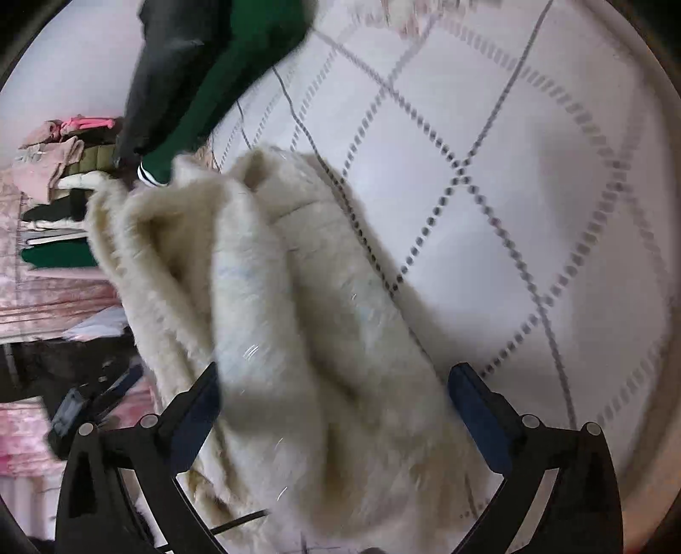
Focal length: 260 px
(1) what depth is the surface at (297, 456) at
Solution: Its depth is about 8.3 cm.
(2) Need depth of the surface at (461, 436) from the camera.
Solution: About 9.1 cm from the camera.
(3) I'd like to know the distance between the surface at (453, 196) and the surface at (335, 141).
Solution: About 8.2 cm.
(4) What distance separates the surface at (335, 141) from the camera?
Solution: 14.4 cm or so.
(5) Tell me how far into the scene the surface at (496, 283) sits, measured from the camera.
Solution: It's 9.7 cm away.
